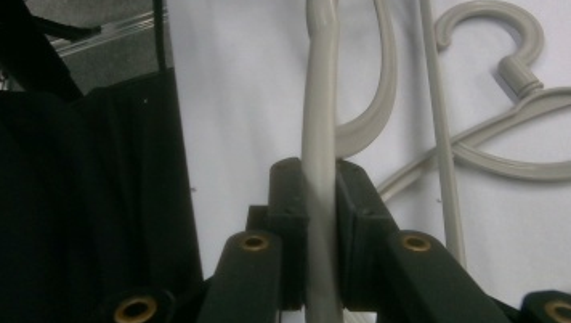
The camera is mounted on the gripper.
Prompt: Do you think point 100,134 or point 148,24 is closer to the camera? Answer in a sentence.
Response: Point 100,134 is closer to the camera.

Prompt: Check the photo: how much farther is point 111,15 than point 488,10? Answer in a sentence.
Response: That's about 111.0 cm.

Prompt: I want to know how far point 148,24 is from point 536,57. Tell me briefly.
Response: ~133.9 cm

